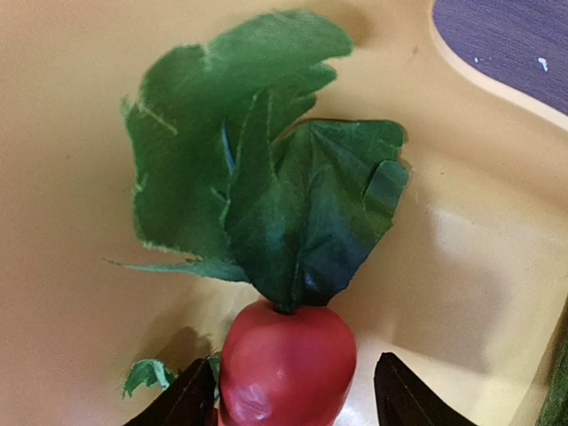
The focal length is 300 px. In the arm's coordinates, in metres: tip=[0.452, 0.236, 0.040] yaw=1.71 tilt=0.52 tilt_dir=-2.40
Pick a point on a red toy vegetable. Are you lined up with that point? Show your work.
Red toy vegetable: pixel (286, 368)
Where the gripper would land: (293, 372)
Offset right in the picture ≈ 0.006 m, after correcting for the viewing angle (in raw pixels, the point is left of the landing spot)
Offset up in the picture ≈ 0.015 m
Picture right, in the arm's axes = (cos(yaw), sin(yaw)) = (cos(1.71), sin(1.71)) = (-0.139, 0.990)
Picture up, in the arm's axes = (-sin(yaw), cos(yaw)) = (-0.990, -0.139)
Move = offset right × picture right + offset up × picture up = 0.006 × (-0.139, 0.990) + 0.015 × (-0.990, -0.139) = (-0.016, 0.004) m
Target = tip + move = (0.452, 0.236) + (-0.016, 0.004) = (0.436, 0.240) m
Length of the move = √((-0.016)² + 0.004²) = 0.016 m
Lined up (within 0.02 m)? 0.016 < 0.02, so yes
